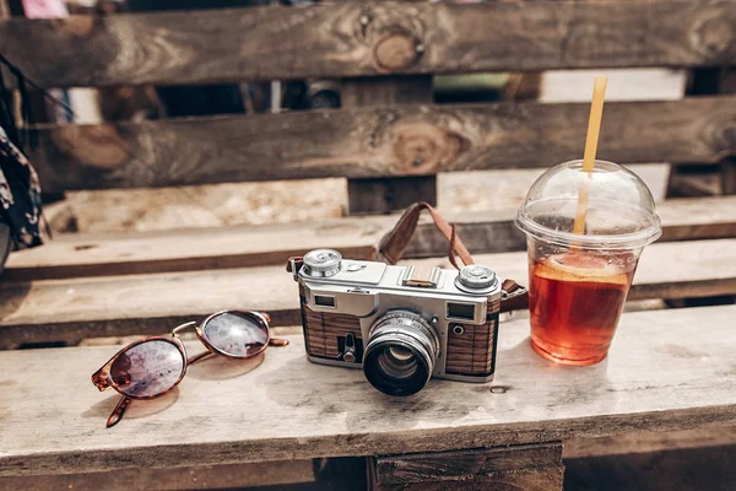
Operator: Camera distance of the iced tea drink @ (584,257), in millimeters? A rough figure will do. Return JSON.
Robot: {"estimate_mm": 551}
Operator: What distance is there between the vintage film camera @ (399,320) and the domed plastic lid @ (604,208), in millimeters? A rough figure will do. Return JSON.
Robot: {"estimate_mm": 183}
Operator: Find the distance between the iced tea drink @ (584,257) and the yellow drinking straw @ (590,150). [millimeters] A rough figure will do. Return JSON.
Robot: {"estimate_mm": 73}
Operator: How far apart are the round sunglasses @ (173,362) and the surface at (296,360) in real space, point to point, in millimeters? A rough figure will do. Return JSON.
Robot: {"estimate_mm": 91}
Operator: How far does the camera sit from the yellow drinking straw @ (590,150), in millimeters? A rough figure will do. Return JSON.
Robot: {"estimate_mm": 544}
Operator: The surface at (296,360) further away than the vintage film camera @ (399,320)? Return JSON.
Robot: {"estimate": true}
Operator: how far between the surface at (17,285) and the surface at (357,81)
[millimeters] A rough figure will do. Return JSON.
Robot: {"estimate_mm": 402}
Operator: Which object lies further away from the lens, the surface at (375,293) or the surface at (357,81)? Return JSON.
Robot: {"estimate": "surface at (357,81)"}
